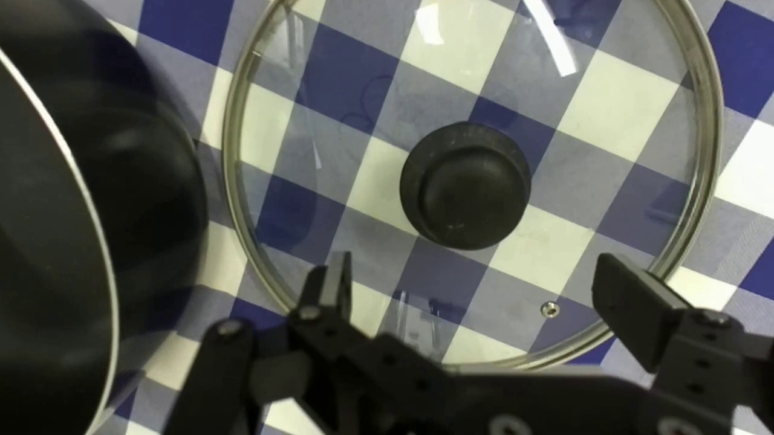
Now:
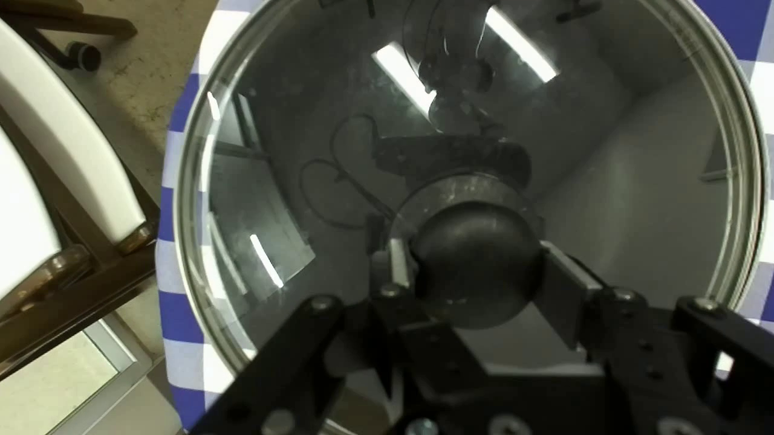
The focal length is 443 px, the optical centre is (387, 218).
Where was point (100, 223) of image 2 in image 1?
out of view
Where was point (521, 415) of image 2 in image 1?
on the gripper
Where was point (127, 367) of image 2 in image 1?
out of view
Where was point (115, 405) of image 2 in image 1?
out of view
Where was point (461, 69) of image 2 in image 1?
out of view
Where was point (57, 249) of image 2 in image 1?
out of view
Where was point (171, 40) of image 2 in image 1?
out of view
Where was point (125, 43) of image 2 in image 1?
out of view
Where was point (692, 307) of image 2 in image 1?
on the gripper
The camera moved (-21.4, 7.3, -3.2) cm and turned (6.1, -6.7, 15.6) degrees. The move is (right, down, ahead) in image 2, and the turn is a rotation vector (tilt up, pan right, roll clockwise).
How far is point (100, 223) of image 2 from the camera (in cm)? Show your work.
Match in image 1: out of view, so can't triangulate
Estimated depth ≈ 64.1 cm
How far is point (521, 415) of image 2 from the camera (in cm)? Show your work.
Match in image 1: it moves with the camera, so can't triangulate
Estimated depth ≈ 7.4 cm
